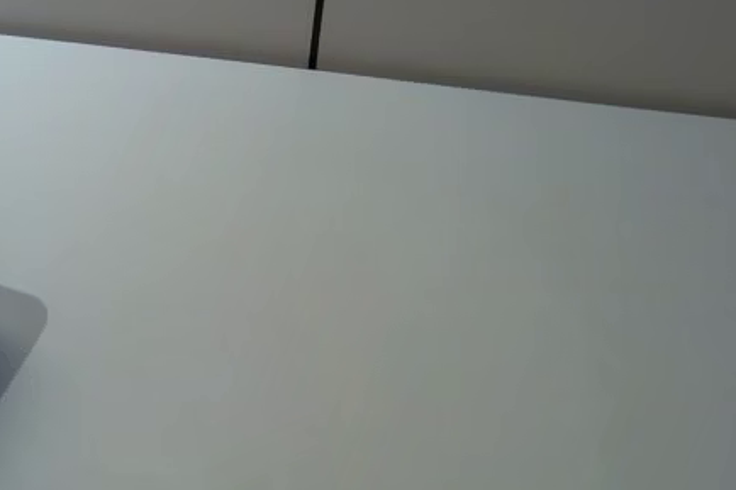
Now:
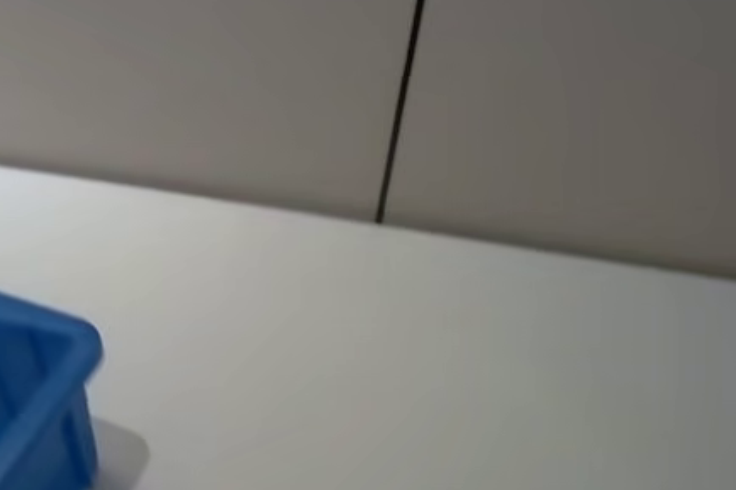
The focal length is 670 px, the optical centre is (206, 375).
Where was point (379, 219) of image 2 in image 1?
[312, 65]
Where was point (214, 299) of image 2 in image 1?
[124, 153]
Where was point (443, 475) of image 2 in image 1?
[378, 326]
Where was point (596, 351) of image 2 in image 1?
[544, 194]
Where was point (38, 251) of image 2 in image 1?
out of view
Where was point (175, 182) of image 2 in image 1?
[82, 33]
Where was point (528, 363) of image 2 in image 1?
[471, 209]
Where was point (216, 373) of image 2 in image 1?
[125, 230]
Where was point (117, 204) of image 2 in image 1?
[15, 58]
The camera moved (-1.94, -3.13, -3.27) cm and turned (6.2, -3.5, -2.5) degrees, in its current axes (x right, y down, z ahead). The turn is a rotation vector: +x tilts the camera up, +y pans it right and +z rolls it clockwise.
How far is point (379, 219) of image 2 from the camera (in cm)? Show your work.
Same point in image 1: (312, 65)
Lens distortion: small
Corrected for the turn = (312, 65) rotated by (-6.2, 3.5, 2.5) degrees = (361, 152)
Disparity in y = 152 - 219 = -67 px
Pixels from centre = 152 - 375 = -223 px
Depth = (focal length * move down - pixels from centre * move ahead) / disparity = (670 * (-3.13) - (-223) * (-3.27)) / (-67) = (-2097.1 - 729.21) / (-67) = -2826.31 / (-67) = 42.2 cm
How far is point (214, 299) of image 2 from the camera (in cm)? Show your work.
Same point in image 1: (124, 153)
Lens distortion: small
Corrected for the turn = (124, 153) rotated by (-6.2, 3.5, 2.5) degrees = (175, 230)
Disparity in y = 230 - 299 = -69 px
Pixels from centre = 230 - 375 = -145 px
Depth = (focal length * move down - pixels from centre * move ahead) / disparity = (670 * (-3.13) - (-145) * (-3.27)) / (-69) = (-2097.1 - 474.15) / (-69) = -2571.25 / (-69) = 37.3 cm
